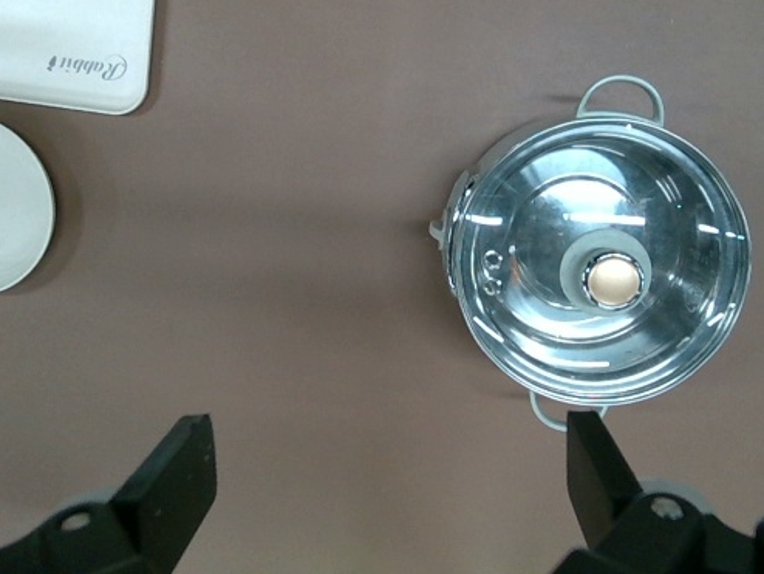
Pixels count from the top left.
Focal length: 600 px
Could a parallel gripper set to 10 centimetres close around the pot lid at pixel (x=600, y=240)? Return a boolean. False
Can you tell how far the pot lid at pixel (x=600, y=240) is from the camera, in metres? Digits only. 0.453
